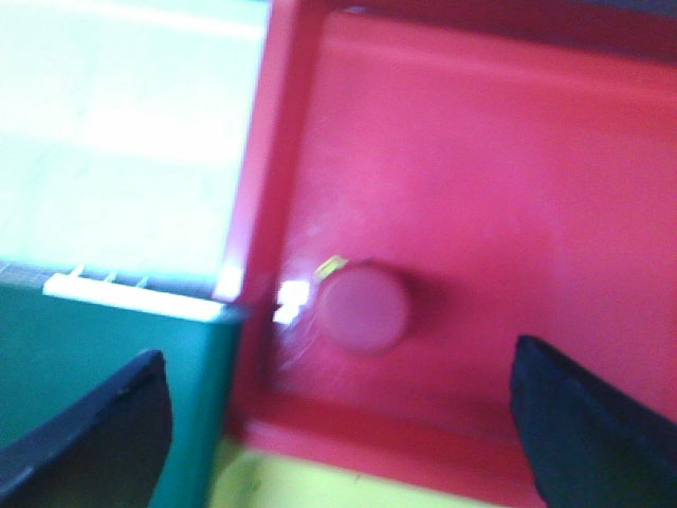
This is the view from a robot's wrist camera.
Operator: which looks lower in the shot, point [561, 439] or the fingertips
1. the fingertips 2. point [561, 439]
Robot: 2
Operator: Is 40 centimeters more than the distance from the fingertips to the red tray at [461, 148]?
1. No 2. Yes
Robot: 2
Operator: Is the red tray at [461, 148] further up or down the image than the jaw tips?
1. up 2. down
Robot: 1
